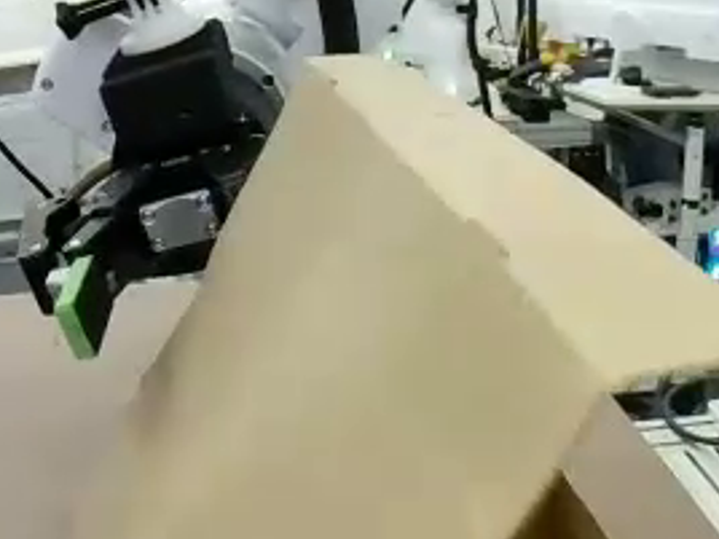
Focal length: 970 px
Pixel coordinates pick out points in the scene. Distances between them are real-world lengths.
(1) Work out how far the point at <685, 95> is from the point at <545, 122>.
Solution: 0.40m.
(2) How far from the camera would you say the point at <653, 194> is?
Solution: 2.50m.
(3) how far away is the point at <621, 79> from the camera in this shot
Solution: 2.45m.
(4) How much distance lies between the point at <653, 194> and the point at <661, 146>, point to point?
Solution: 0.14m.
